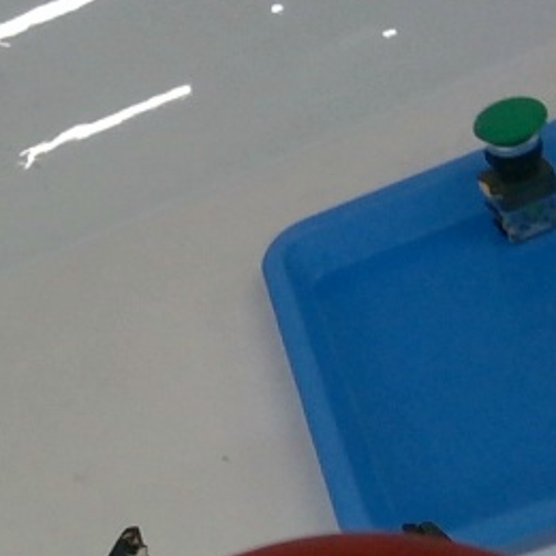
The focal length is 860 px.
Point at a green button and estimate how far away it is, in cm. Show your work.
Position in the image: (512, 120)
Endpoints: (475, 121), (544, 121)
Size in pixels = 544 − 475 = 69 px
True size ≈ 3.5 cm
Distance from the camera = focal length × true size ÷ size in pixels = 860 × 3.5 ÷ 69 = 43.6 cm
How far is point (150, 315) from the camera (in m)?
0.59
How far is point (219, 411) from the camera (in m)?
0.50
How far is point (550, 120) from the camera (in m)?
0.52
